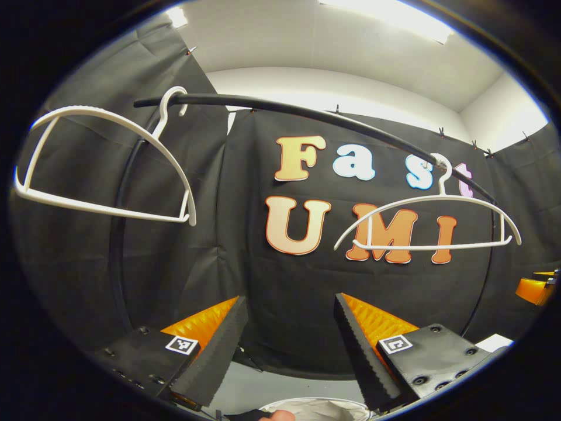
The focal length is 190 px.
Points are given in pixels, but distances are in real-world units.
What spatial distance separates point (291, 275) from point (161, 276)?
0.647m

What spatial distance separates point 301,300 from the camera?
2.922 ft

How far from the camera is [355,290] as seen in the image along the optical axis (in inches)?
32.58

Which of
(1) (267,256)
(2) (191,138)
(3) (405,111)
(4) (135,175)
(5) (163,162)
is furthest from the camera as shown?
(3) (405,111)

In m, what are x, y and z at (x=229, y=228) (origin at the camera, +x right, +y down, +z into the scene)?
(-0.285, 0.117, 1.019)

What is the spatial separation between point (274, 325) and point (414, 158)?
142.9 centimetres

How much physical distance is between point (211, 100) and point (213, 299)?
3.365 ft

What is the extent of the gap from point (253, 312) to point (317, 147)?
119.1cm

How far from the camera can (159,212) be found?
0.625 metres

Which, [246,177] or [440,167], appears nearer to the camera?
[440,167]

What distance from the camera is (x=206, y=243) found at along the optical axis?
925 mm

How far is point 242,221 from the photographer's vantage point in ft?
3.459

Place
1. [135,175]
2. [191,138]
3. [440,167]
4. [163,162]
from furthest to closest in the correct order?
[191,138] → [163,162] → [135,175] → [440,167]

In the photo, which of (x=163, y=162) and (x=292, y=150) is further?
(x=292, y=150)

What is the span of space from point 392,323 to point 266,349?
1256mm

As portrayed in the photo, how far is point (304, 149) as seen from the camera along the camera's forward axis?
1057 millimetres

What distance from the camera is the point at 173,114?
62.9cm

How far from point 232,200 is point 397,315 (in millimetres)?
1200

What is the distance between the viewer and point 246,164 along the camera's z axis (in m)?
1.088

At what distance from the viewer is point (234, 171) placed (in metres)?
1.065

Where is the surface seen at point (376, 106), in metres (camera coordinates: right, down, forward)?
(0.930, -1.175, 1.396)

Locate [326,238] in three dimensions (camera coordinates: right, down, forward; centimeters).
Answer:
(23.3, 16.1, 92.0)

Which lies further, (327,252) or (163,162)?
(327,252)
